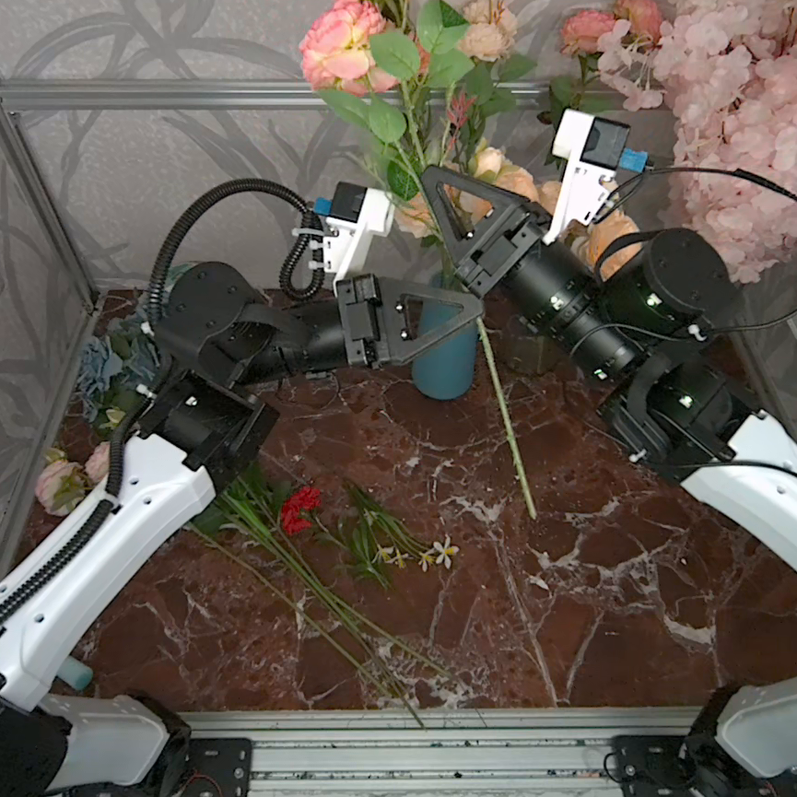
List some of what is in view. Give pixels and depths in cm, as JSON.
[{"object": "peach rose spray stem", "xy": [488, 30], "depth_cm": 80.7}, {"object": "large peach rose spray", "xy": [489, 164], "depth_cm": 56.2}, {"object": "teal ceramic vase", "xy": [445, 369], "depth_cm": 99.1}, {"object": "blue-grey rose bunch", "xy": [126, 356], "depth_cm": 103.9}, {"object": "red carnation stem", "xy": [299, 506], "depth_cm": 91.2}]
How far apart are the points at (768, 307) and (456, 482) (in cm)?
65.6
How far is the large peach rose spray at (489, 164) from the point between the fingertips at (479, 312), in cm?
13.3
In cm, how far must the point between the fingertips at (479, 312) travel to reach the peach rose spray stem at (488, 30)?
45.6
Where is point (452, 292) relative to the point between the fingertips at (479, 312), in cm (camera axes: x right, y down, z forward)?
-2.2, -1.5, -1.0
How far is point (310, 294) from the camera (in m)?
0.54
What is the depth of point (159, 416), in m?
0.51
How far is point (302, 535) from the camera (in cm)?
93.5
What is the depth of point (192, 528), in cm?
92.1
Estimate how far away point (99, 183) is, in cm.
110.0
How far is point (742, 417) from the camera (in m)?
0.46
